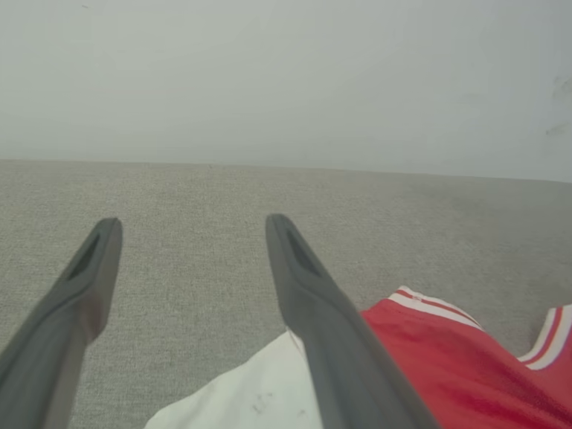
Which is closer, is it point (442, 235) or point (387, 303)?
point (387, 303)

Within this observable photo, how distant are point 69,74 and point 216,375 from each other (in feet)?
1.69

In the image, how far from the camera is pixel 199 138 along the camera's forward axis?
0.62m

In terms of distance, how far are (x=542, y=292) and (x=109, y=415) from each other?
0.35 meters

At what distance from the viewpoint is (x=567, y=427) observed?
225 millimetres

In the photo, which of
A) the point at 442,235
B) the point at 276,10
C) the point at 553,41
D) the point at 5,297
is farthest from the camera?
the point at 553,41

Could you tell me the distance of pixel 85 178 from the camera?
381 millimetres

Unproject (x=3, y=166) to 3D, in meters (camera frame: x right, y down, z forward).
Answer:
(-0.341, -0.058, 0.381)

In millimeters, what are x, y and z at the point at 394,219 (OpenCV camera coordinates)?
(110, 5, 408)

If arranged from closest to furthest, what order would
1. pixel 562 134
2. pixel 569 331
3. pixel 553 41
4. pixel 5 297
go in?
1. pixel 5 297
2. pixel 569 331
3. pixel 553 41
4. pixel 562 134

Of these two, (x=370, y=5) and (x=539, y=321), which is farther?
(x=370, y=5)

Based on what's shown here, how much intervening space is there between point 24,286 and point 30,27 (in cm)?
43.5

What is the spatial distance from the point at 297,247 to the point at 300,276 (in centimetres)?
1.1

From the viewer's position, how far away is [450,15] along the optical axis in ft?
2.00

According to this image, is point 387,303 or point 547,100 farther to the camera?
point 547,100

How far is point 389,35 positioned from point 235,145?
0.986ft

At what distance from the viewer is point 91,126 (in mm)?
558

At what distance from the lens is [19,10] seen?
0.44 m

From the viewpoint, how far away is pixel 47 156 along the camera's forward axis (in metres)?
0.56

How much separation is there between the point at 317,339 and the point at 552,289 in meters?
0.36

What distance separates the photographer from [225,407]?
0.677ft

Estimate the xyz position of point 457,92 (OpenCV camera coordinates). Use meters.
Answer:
(0.295, -0.214, 0.691)

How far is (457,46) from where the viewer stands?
64.2cm
